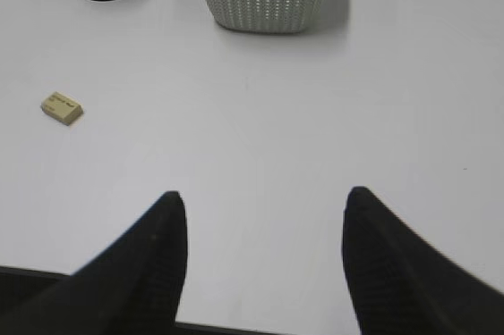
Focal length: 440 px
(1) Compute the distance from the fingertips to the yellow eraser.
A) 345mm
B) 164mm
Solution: A
